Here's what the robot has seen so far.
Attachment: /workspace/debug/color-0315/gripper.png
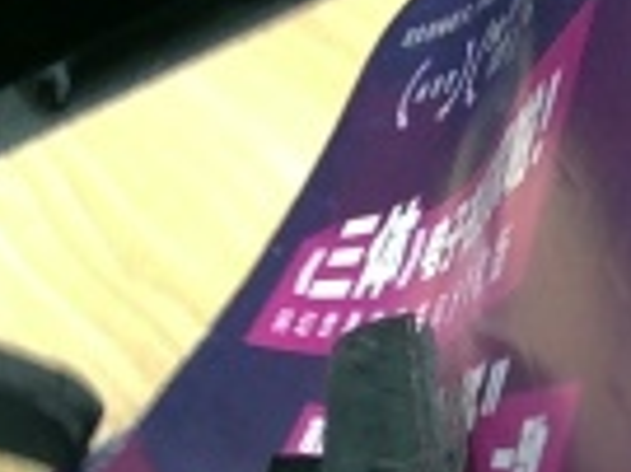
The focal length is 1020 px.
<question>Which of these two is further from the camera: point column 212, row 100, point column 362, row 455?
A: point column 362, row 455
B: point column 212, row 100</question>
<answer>B</answer>
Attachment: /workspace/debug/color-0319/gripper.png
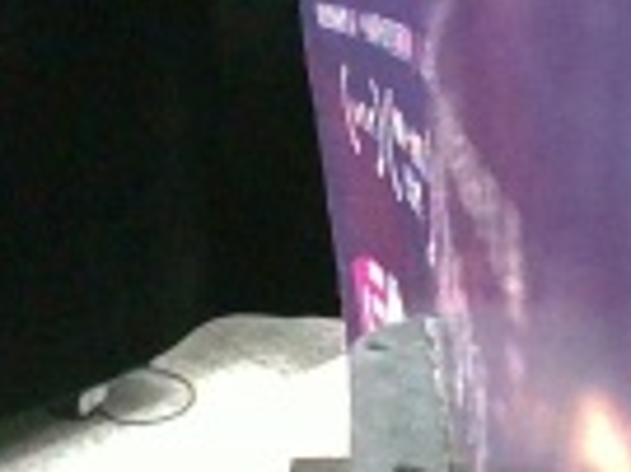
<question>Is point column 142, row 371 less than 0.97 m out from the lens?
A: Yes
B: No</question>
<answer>B</answer>
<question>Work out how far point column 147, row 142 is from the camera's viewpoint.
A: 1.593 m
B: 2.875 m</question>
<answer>A</answer>
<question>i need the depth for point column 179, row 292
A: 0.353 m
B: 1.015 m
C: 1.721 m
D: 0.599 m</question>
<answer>C</answer>
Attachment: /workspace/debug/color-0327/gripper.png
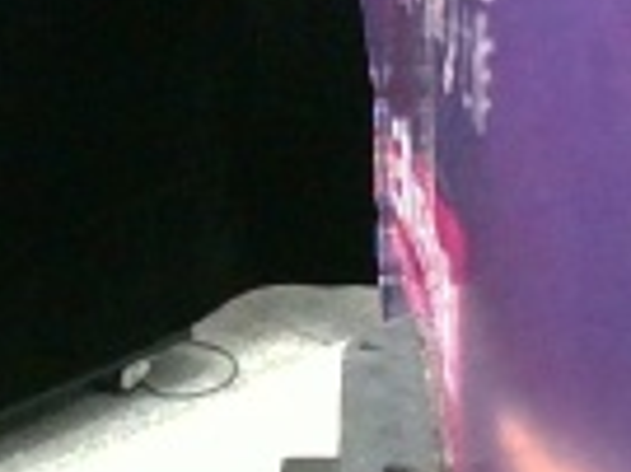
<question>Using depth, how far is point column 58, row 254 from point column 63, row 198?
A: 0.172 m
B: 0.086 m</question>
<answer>B</answer>
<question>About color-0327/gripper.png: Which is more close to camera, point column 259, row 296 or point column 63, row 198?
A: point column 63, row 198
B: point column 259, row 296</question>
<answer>A</answer>
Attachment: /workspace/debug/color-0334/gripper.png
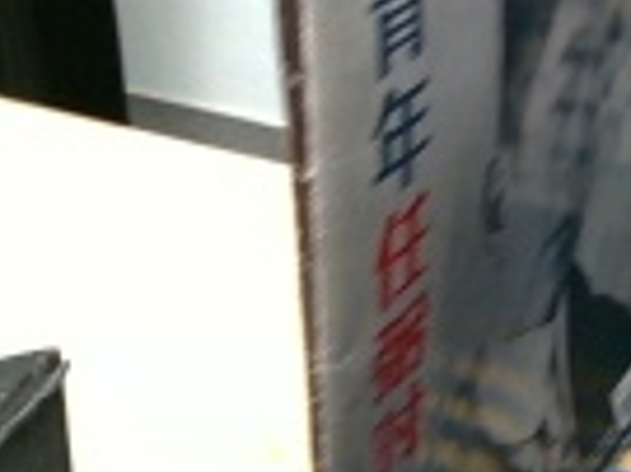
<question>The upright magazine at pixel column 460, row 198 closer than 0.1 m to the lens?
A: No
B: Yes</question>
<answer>A</answer>
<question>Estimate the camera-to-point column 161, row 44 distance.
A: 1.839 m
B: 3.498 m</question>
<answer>A</answer>
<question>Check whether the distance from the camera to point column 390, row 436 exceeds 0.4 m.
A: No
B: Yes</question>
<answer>A</answer>
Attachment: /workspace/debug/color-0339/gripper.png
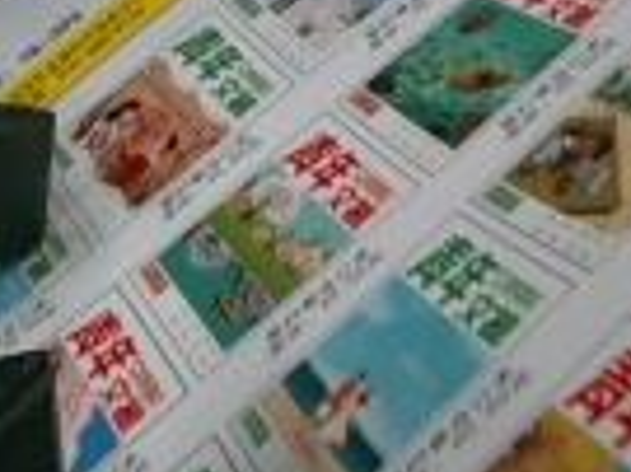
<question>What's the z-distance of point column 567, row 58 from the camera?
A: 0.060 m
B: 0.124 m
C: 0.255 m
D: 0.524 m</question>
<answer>B</answer>
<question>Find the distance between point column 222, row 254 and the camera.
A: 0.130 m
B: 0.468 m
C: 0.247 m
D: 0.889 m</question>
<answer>A</answer>
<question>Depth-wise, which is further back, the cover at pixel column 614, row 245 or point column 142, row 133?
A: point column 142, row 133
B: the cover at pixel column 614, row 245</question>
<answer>A</answer>
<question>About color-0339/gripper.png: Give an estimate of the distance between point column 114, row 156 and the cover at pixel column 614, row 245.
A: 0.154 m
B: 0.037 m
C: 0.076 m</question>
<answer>C</answer>
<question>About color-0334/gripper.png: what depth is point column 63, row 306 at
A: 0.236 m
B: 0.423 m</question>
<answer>B</answer>
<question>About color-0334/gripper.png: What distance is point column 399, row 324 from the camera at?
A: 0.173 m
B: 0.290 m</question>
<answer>A</answer>
